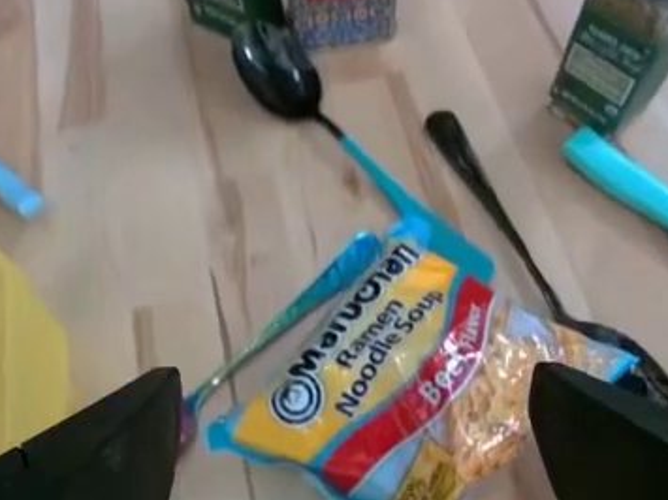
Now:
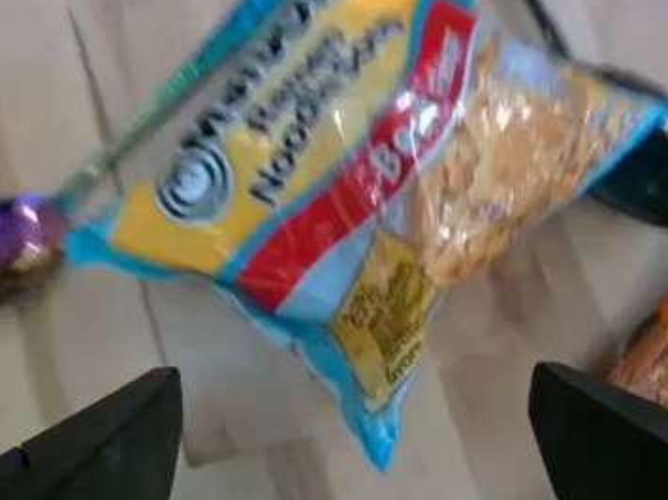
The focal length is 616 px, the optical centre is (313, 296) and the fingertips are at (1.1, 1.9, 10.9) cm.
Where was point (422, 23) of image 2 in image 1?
[455, 297]
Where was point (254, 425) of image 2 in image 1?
out of view
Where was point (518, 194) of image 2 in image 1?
[523, 417]
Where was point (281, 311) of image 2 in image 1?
[352, 494]
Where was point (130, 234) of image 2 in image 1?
[249, 431]
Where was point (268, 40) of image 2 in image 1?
[351, 305]
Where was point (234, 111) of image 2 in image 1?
[327, 352]
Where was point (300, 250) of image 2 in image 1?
[368, 450]
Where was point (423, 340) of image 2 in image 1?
out of view
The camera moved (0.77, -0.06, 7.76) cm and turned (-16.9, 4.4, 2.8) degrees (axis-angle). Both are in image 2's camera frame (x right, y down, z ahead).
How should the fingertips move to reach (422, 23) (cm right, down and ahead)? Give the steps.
Match in image 1: (455, 297)
Lens distortion: small
Corrected for the turn = (455, 297) rotated by (16.9, -4.4, -2.8) degrees = (406, 105)
Disparity in y = 105 - 23 = 82 px
Pixels from centre = 105 - 296 = -191 px
Depth = (focal length * move down - pixels from centre * move ahead) / disparity = (616 * (-0.06) - (-191) * 7.76) / 82 = (-36.96 - (-1482.16)) / 82 = 1445.2 / 82 = 17.6 cm
Right of the camera = (x - centre x) * depth / focal length = (422 - 313) * 17.6 / 616 = 3.1 cm
Down from the camera = (y - centre y) * depth / focal length = (23 - 296) * 17.6 / 616 = -7.8 cm
From the fingertips = (right, down, depth) - fingertips = (3.1, -7.8, 17.6) - (1.1, 1.9, 10.9) = (2.0, -9.7, 6.7) cm
Between the fingers? no
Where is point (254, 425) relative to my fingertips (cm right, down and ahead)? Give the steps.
Match in image 1: out of view, so can't triangulate
Estimated depth: about 20.2 cm
Right of the camera = (x - centre x) * depth / focal length = (254 - 313) * 20.2 / 616 = -1.9 cm
Down from the camera = (y - centre y) * depth / focal length = (425 - 296) * 20.2 / 616 = 4.2 cm
From the fingertips = (right, down, depth) - fingertips = (-1.9, 4.2, 20.2) - (1.1, 1.9, 10.9) = (-3.0, 2.3, 9.3) cm
Between the fingers? no
